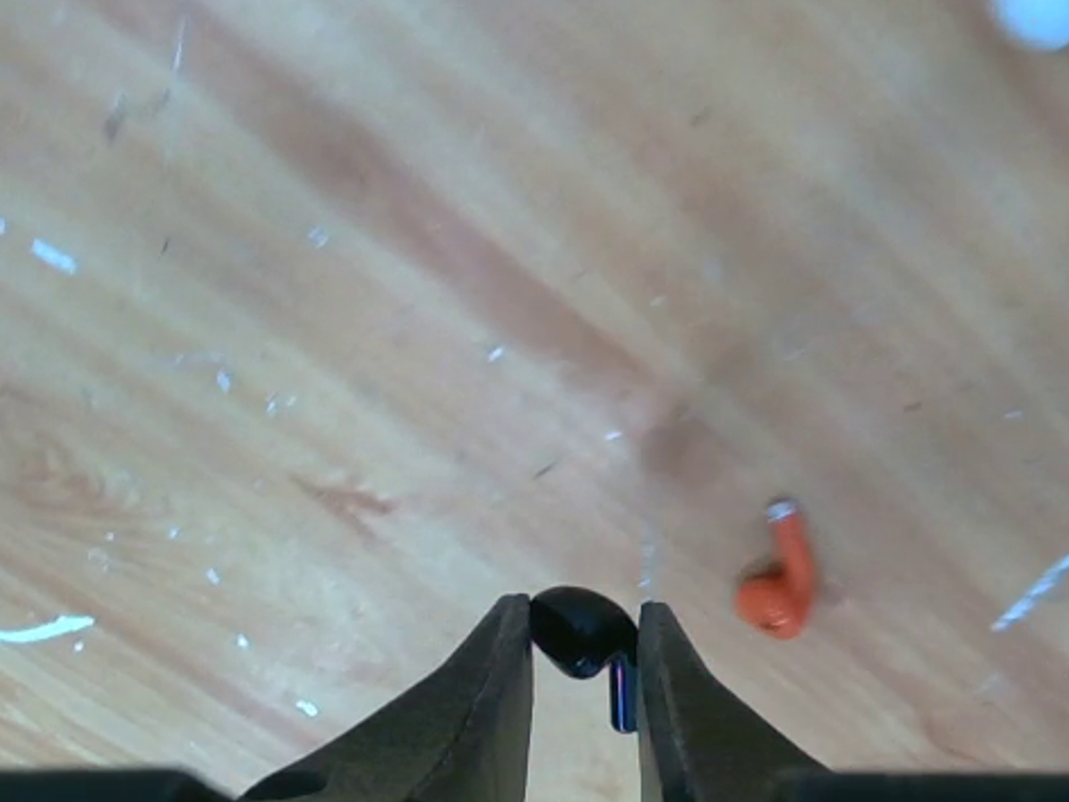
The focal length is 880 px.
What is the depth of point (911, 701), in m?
0.224
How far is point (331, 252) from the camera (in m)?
0.168
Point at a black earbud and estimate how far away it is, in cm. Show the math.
Position in the image: (583, 628)
Opposite edges: (572, 676), (631, 620)
Size in pixels = sqrt((631 - 572)^2 + (676 - 620)^2) = 81 px
Physical size: about 1.3 cm
Distance = focal length * physical size / size in pixels = 880 * 1.3 / 81 = 14.1 cm
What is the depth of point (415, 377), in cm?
18.1
